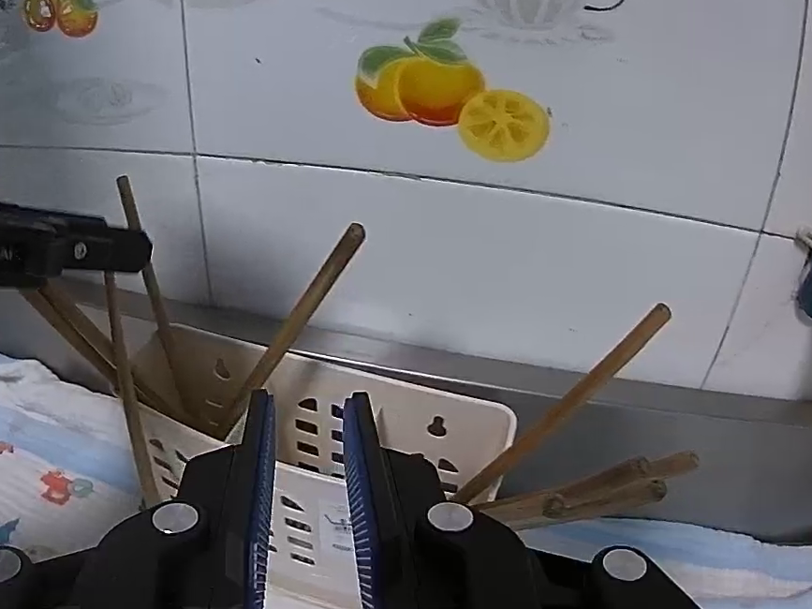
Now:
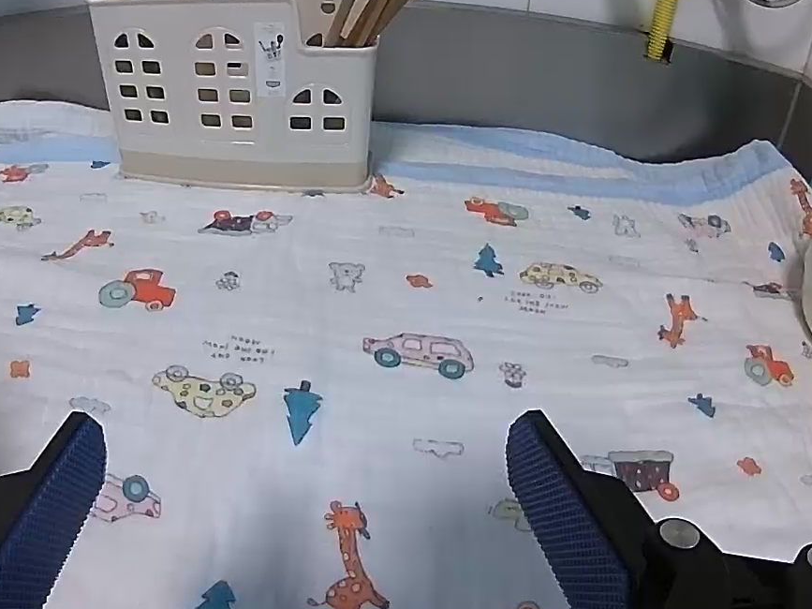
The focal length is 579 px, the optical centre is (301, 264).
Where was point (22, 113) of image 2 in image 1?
[73, 402]
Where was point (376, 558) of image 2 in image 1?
out of view
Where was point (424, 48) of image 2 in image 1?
[561, 433]
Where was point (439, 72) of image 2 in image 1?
[573, 459]
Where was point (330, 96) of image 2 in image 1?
hidden
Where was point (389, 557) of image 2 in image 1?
out of view
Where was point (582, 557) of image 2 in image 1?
on the gripper
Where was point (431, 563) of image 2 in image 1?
out of view
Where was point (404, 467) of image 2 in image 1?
out of view
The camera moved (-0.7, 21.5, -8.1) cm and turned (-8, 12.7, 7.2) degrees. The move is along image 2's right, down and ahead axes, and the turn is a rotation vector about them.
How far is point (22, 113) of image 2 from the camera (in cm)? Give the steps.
Same point in image 1: (73, 402)
Lens distortion: too large to triangulate
Depth: about 46.6 cm
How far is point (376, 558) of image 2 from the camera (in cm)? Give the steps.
Same point in image 1: out of view, so can't triangulate
Depth: about 20.0 cm
